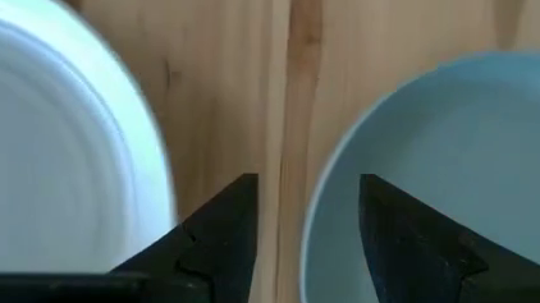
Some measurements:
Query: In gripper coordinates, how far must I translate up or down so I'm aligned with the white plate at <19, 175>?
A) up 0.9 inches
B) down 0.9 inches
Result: B) down 0.9 inches
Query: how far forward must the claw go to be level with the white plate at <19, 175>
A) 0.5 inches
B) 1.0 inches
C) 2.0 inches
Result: C) 2.0 inches
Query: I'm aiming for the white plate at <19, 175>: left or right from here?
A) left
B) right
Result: A) left
